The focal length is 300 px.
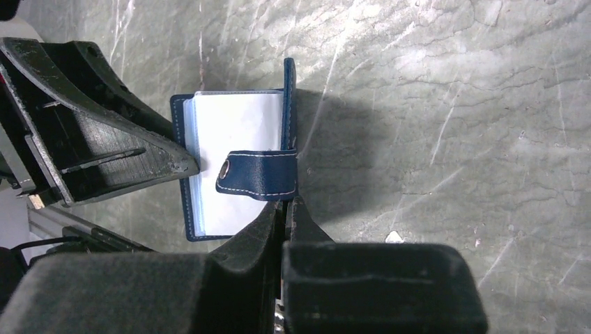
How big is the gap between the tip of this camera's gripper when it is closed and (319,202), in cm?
6.0

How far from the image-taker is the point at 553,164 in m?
0.134

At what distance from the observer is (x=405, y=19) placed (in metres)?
0.163

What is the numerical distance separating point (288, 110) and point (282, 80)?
83mm

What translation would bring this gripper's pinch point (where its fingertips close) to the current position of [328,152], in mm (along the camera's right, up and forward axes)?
(24, 27, 49)

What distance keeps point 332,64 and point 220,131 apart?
0.083 meters

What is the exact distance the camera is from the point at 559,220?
0.442 feet

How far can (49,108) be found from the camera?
18.0 cm

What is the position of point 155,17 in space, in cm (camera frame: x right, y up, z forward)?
(-14.1, 14.4, 29.1)

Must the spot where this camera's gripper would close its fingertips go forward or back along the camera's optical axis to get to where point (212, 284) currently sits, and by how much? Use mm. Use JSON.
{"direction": "back", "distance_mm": 112}

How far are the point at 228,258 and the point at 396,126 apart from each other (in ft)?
0.424

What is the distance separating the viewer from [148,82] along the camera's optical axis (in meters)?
0.309

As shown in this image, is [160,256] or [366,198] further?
[366,198]

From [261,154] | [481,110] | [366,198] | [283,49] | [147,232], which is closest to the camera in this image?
[261,154]

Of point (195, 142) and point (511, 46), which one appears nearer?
point (511, 46)

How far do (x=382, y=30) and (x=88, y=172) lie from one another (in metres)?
0.204

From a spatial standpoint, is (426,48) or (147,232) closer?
(426,48)

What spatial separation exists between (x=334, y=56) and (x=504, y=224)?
0.434ft

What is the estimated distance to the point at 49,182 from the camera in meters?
0.189

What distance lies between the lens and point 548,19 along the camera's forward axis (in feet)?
0.426

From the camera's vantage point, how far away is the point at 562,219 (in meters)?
0.134

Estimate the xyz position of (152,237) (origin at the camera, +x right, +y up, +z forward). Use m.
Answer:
(-0.165, -0.081, 0.336)

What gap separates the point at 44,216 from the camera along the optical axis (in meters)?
0.532

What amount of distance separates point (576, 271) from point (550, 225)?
0.021 m

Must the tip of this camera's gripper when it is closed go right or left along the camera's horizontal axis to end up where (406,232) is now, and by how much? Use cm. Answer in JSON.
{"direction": "right", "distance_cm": 6.7}

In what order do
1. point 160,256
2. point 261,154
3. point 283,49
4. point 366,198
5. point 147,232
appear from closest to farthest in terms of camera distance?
1. point 160,256
2. point 261,154
3. point 366,198
4. point 283,49
5. point 147,232

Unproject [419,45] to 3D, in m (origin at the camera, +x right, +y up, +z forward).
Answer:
(0.063, 0.064, 0.160)
